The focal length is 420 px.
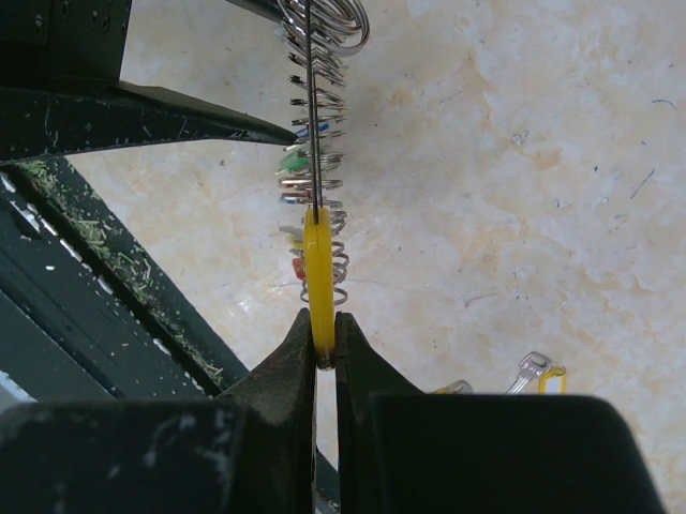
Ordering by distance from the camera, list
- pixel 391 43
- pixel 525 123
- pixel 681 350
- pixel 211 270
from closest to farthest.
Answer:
pixel 391 43 → pixel 525 123 → pixel 211 270 → pixel 681 350

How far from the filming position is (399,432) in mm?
34

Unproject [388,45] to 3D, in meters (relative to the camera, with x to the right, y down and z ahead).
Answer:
(0.029, -0.135, 0.261)

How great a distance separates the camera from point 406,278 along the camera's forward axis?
32.0 centimetres

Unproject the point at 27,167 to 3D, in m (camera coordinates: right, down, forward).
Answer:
(-0.223, -0.066, 0.293)

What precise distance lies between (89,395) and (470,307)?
31.5cm

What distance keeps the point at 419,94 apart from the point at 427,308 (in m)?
0.158

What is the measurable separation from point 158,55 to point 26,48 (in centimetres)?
15.3

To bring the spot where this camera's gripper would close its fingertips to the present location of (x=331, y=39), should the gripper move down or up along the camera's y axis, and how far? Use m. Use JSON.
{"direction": "up", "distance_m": 0.085}

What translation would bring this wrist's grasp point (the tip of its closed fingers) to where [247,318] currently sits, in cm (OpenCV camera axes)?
(-7.1, 2.5, 17.8)

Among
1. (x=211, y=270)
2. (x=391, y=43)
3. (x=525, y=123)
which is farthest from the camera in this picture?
(x=211, y=270)

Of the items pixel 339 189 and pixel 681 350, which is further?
pixel 681 350

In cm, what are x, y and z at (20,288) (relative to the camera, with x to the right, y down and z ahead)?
(-23.8, 2.1, 30.7)

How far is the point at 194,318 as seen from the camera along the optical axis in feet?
1.126

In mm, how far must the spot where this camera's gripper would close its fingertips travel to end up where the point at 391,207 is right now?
166

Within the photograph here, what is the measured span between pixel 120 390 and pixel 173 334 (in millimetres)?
61

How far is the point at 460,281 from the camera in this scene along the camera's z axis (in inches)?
12.71

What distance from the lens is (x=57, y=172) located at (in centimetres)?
29.6

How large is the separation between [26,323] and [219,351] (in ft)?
0.470

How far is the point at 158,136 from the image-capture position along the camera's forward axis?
142 mm

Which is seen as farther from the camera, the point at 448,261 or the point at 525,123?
the point at 448,261

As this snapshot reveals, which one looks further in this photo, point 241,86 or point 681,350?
point 681,350

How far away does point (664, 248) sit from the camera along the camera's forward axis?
321 millimetres

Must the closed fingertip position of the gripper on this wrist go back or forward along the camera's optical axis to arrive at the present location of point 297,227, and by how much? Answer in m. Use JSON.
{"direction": "forward", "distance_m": 0.151}

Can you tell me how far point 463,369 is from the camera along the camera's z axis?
1.159 feet

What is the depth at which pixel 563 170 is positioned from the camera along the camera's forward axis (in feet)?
0.968

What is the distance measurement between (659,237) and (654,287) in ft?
0.142
